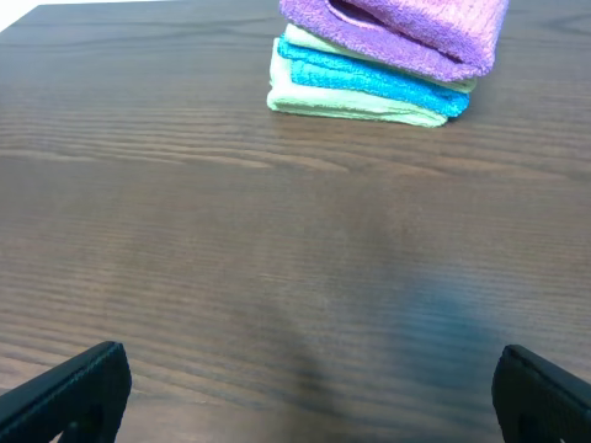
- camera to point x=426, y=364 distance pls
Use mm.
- Approx. 209mm.
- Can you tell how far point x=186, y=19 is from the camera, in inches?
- Approx. 21.3in.
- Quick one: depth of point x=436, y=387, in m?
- Approx. 0.201m.
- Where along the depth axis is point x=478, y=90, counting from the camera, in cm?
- Approx. 36.3cm.
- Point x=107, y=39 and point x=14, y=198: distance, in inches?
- Approx. 11.4in.
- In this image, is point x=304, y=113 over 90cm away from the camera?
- No.
